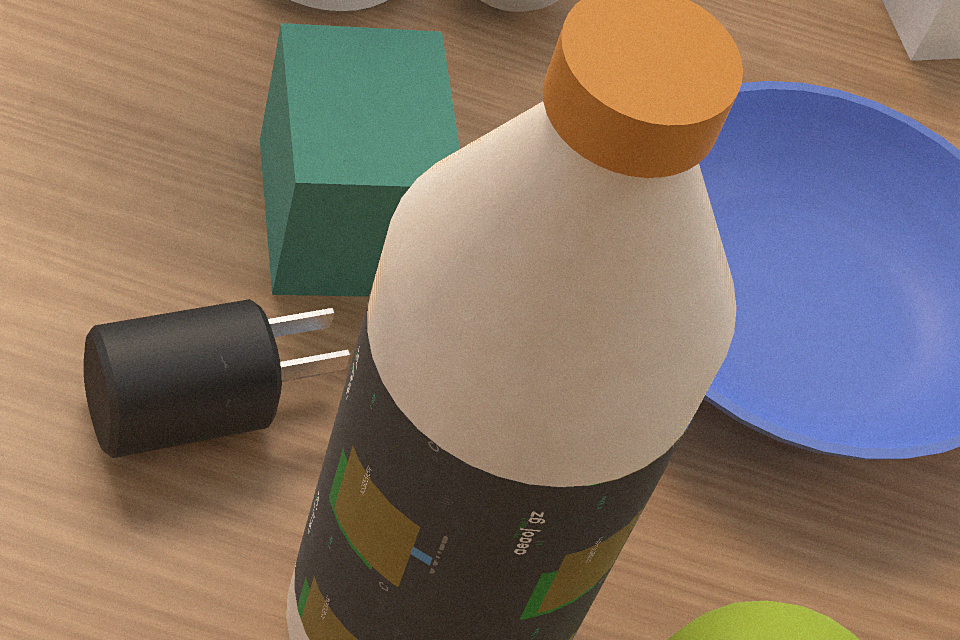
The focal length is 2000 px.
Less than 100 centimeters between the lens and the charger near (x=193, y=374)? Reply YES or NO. YES
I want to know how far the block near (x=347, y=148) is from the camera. It's 49.4 centimeters away.
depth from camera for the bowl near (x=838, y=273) I'd say 56.1 centimeters.
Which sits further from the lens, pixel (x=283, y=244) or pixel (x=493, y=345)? Pixel (x=283, y=244) is further away.
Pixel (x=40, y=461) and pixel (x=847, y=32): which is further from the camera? Pixel (x=847, y=32), it's more distant.
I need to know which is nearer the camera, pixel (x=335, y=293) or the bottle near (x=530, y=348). The bottle near (x=530, y=348).
